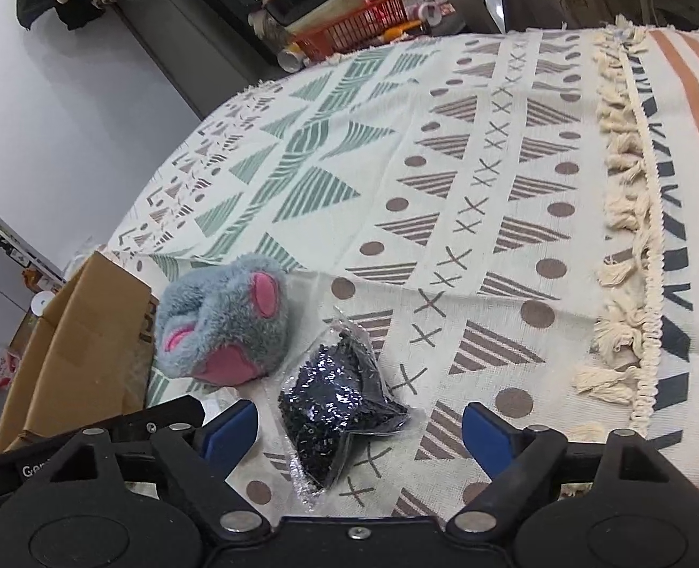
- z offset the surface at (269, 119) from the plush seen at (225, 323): 320 millimeters
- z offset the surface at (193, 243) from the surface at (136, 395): 133 millimeters
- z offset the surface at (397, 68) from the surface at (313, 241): 141 millimeters
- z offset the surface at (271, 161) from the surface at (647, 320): 306 millimeters
